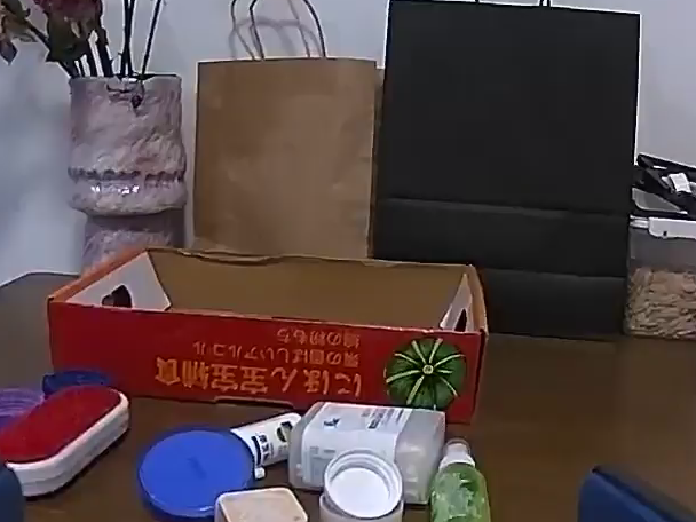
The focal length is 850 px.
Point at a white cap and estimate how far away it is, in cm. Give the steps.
Pixel: (362, 511)
Edge pixels: (318, 508), (401, 508)
Apparent size = 401 − 318 = 83 px
Physical size ≈ 4.2 cm
Depth = focal length × physical size / apparent size = 850 × 4.2 / 83 = 43.0 cm
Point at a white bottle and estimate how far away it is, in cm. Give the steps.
Pixel: (365, 435)
Edge pixels: (288, 439), (439, 459)
Apparent size = √((439 − 288)² + (459 − 439)²) = 152 px
Physical size ≈ 8.8 cm
Depth = focal length × physical size / apparent size = 850 × 8.8 / 152 = 49.2 cm
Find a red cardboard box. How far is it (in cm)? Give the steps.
Pixel: (268, 365)
Edge pixels: (45, 310), (487, 347)
Apparent size = √((487 − 45)² + (347 − 310)²) = 444 px
Physical size ≈ 32.7 cm
Depth = focal length × physical size / apparent size = 850 × 32.7 / 444 = 62.6 cm
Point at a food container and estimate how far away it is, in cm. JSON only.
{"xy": [674, 279], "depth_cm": 80.4}
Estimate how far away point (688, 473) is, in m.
0.522
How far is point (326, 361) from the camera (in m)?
0.604
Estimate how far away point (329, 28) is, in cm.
92.2
